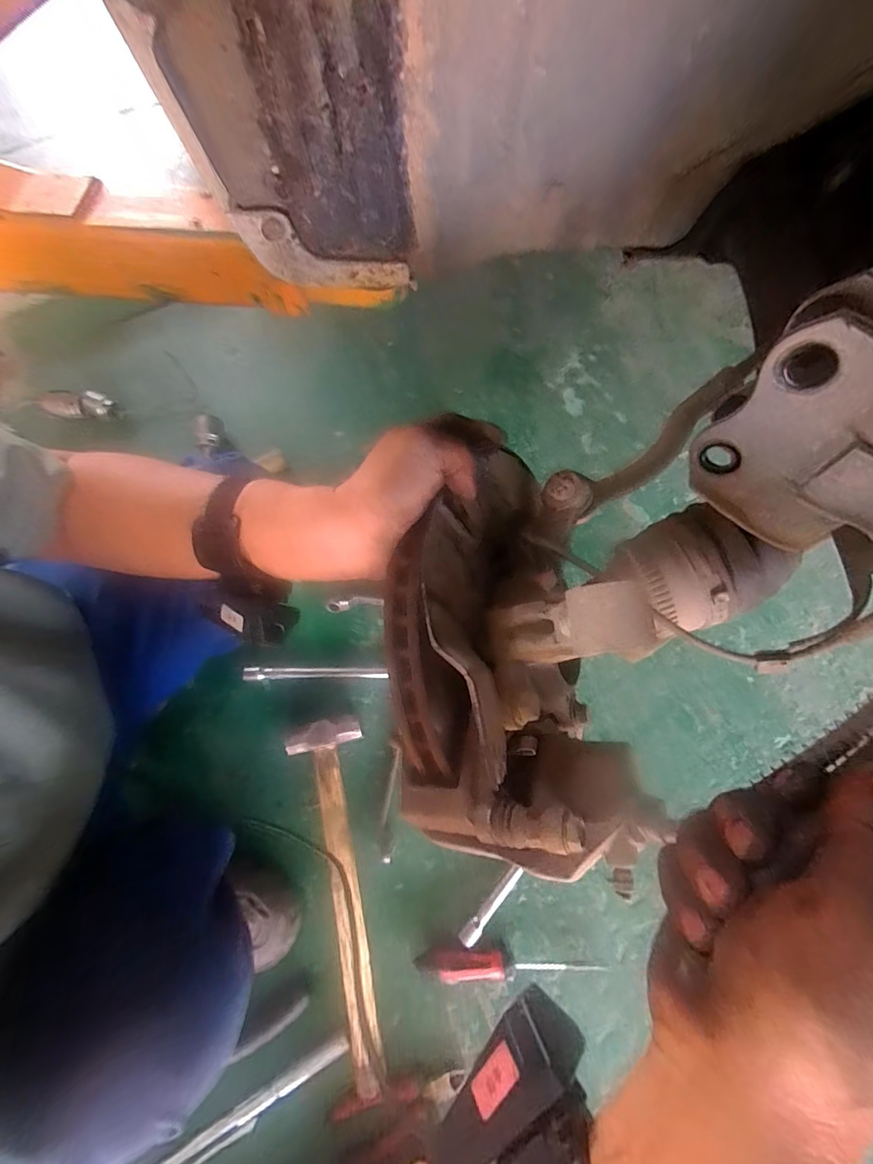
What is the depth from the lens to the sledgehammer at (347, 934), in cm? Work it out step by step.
Edge pixels: (330, 720), (361, 1100)
Real size across the view ≈ 48.1 cm
Apparent size = sqrt((361 - 330)^2 + (1100 - 720)^2) = 381 px
Focal length ≈ 440 px
Distance = focal length * real size / apparent size = 440 * 48.1 / 381 = 55.5 cm
